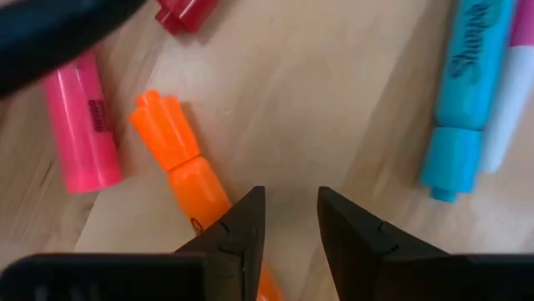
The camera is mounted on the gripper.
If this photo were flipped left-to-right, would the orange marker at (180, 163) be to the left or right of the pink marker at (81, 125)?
left
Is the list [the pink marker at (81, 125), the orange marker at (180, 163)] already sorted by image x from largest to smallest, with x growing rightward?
no
